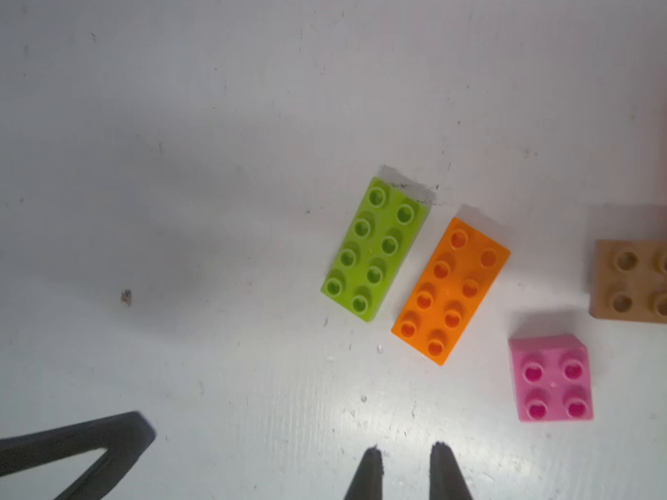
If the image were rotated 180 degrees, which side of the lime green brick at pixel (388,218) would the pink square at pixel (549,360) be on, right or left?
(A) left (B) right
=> A
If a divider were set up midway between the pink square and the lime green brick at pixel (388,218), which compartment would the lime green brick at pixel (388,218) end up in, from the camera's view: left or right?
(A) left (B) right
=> A
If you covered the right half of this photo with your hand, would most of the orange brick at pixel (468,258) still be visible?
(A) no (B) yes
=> A
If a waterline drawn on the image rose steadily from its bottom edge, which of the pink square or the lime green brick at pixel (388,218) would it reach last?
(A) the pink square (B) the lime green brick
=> B
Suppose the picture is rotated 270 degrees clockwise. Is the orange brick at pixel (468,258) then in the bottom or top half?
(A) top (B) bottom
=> A
